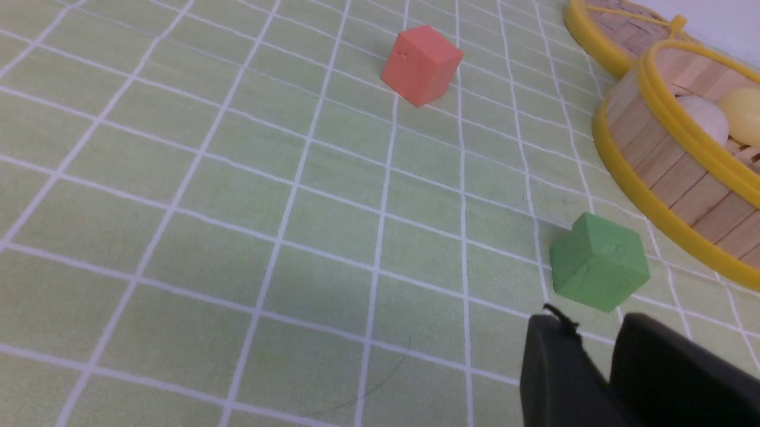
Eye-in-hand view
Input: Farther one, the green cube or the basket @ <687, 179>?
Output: basket
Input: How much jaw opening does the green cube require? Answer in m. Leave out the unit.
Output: 0.053
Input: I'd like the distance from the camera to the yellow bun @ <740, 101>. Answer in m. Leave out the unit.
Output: 0.500
